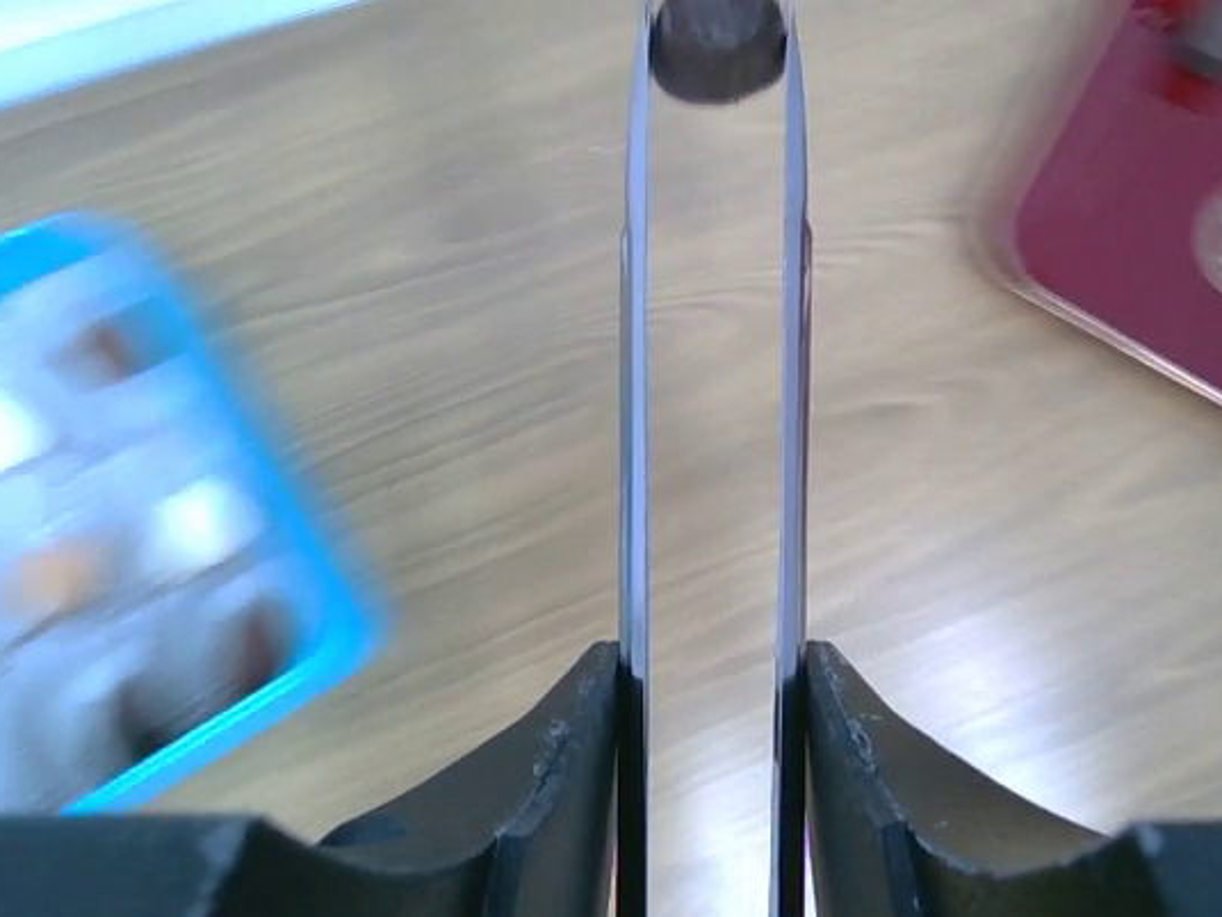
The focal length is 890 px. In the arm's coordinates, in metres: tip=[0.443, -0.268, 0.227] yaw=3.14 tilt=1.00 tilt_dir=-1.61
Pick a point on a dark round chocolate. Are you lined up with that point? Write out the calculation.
Dark round chocolate: at (717, 46)
Going straight down, the gripper lands at: (681, 659)
Offset right in the picture ≈ 0.002 m
Offset up in the picture ≈ 0.106 m
Picture right, in the arm's axes = (cos(yaw), sin(yaw)) = (cos(3.14), sin(3.14)) = (-1.000, 0.002)
Picture up, in the arm's axes = (-sin(yaw), cos(yaw)) = (-0.002, -1.000)
Move = offset right * picture right + offset up * picture up = 0.002 * (-1.000, 0.002) + 0.106 * (-0.002, -1.000) = (-0.002, -0.106) m
New position = tip + move = (0.443, -0.268) + (-0.002, -0.106) = (0.441, -0.374) m
Length of the move = sqrt((-0.002)^2 + (-0.106)^2) = 0.106 m
Lined up (within 0.02 m)? 0.106 >= 0.02, so no
